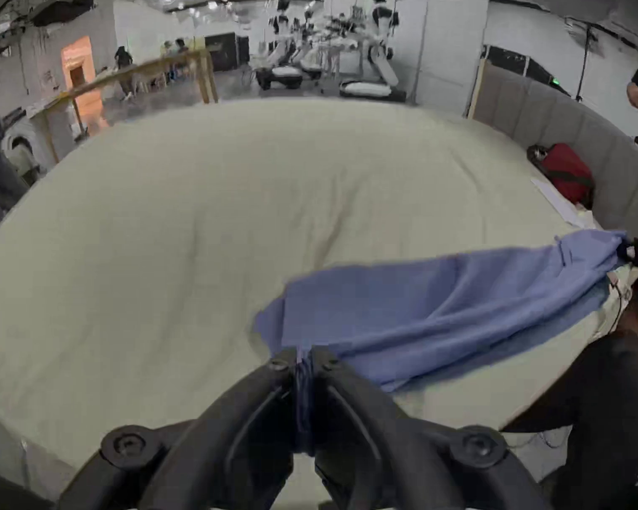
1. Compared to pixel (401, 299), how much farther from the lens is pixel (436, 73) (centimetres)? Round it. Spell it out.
two hundred two centimetres
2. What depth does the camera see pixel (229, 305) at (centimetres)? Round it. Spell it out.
twenty-one centimetres
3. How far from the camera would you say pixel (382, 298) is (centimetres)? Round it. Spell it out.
twenty-three centimetres
